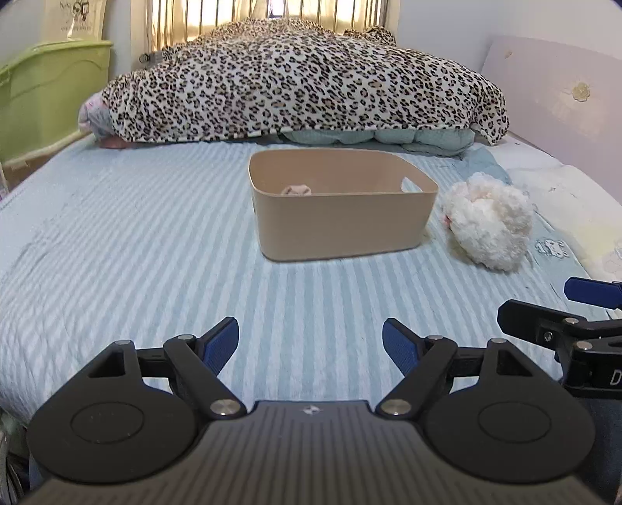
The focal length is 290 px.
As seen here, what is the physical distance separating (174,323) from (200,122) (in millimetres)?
703

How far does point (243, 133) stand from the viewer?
2.691ft

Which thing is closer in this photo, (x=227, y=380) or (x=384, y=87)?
(x=227, y=380)

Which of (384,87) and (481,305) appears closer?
(481,305)

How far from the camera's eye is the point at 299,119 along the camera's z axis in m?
0.809

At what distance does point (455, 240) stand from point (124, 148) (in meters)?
1.031

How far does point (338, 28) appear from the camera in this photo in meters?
1.607

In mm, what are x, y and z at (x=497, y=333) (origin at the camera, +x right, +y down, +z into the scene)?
(262, 113, 339)

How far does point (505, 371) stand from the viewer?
78mm

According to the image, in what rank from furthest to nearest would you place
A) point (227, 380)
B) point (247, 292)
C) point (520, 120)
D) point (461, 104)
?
point (520, 120), point (461, 104), point (247, 292), point (227, 380)

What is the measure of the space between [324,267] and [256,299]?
4.51 inches

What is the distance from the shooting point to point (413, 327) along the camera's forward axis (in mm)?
347

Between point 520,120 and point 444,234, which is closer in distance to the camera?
point 444,234

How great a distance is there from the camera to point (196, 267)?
1.328 feet

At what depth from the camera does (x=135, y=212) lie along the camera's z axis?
50.1 centimetres

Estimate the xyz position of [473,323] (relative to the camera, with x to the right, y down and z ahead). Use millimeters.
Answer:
(225, 98, 353)

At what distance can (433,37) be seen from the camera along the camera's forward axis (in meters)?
1.136

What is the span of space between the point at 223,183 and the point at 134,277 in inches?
12.44

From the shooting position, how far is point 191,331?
317mm

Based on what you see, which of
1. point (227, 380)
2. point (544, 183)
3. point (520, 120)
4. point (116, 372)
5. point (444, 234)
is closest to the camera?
point (116, 372)

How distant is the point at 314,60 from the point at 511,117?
1.024 m

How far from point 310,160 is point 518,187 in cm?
64.7

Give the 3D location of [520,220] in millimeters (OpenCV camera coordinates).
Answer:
(335, -52, 379)
